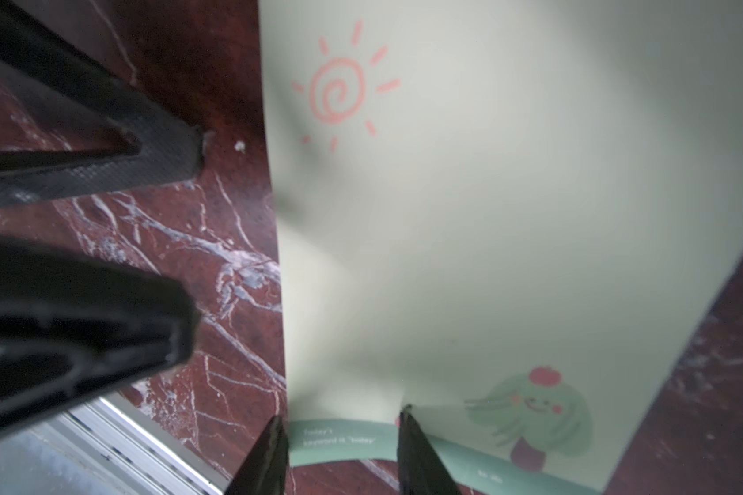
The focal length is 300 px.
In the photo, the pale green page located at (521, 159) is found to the right of the gripper.
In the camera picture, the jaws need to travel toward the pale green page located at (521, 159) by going up.
